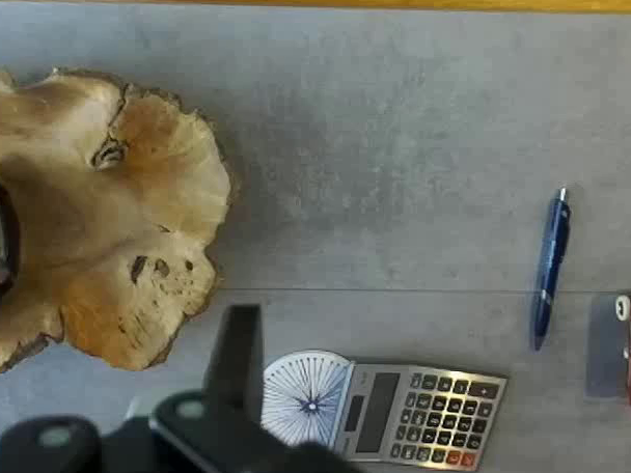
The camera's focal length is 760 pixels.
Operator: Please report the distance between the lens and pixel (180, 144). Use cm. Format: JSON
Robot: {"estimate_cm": 55.1}
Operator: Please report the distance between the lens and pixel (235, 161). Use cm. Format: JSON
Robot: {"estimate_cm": 59.6}
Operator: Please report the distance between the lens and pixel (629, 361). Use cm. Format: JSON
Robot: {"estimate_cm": 61.7}
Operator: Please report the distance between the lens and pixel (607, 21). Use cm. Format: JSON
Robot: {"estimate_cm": 56.5}
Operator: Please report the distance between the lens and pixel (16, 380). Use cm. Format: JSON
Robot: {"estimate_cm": 66.1}
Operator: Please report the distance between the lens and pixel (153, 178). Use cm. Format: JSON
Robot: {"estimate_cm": 57.2}
